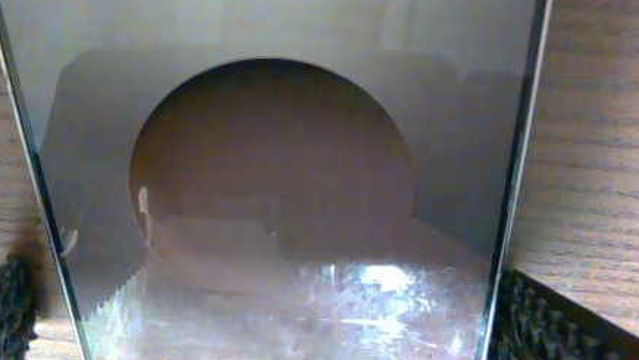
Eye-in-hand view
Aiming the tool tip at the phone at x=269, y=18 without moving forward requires 0.0 inches right and 2.2 inches up.
